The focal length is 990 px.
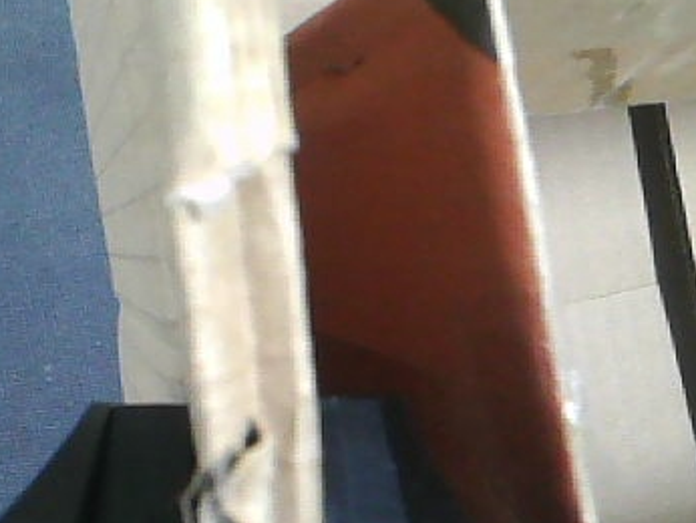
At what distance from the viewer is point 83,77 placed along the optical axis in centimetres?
19.5

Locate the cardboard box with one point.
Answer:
[147, 45]

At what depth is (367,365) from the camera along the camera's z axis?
0.153m

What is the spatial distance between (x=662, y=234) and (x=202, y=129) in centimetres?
24.2

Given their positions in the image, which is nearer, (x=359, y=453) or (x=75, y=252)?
(x=359, y=453)

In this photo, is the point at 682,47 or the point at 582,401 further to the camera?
the point at 582,401

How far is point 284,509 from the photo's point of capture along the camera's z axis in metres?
0.081

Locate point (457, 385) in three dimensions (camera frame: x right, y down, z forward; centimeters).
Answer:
(1.3, 1.5, 12.7)

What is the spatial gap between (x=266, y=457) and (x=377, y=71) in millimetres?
70

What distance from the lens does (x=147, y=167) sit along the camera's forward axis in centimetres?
10.8

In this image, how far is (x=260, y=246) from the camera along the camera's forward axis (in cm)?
8.3

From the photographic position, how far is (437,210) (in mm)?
126

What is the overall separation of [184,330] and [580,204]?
0.226 m

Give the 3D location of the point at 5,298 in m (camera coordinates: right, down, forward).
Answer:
(-0.188, 0.021, 0.533)

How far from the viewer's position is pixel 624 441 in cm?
29.8

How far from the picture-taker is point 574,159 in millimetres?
293

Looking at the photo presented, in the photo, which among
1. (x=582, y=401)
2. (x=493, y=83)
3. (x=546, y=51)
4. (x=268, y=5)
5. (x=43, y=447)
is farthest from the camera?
(x=43, y=447)
